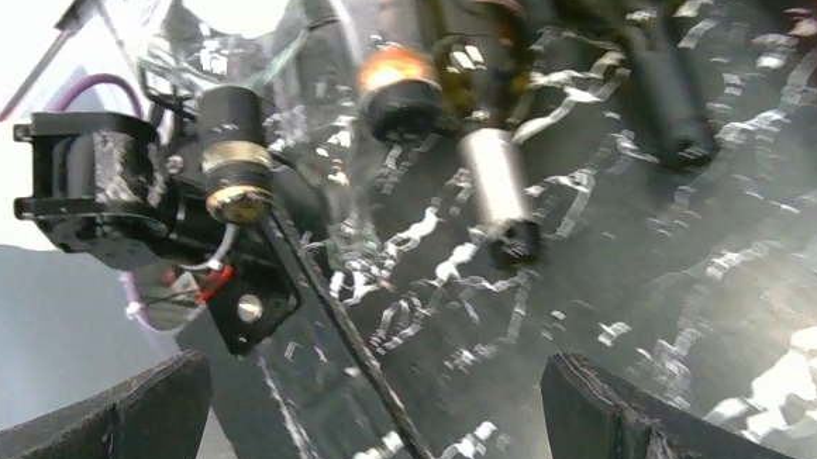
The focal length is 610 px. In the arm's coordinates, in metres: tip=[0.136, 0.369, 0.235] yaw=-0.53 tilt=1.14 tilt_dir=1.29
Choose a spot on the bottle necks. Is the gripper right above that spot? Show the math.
Bottle necks: pixel (495, 182)
Going straight down, the gripper lands at: (575, 393)
Offset right in the image ~ -0.017 m
Offset up in the image ~ 0.102 m
Image right, in the arm's axes = (cos(yaw), sin(yaw)) = (cos(-0.53), sin(-0.53)) = (0.863, -0.506)
Image up, in the arm's axes = (-sin(yaw), cos(yaw)) = (0.506, 0.863)
Move = offset right * image right + offset up * image up = -0.017 * (0.863, -0.506) + 0.102 * (0.506, 0.863) = (0.037, 0.097) m
Target = tip + move = (0.136, 0.369) + (0.037, 0.097) = (0.173, 0.466) m
Length of the move = sqrt(0.037**2 + 0.097**2) = 0.104 m
Lined up (within 0.02 m)? 0.104 >= 0.02, so no
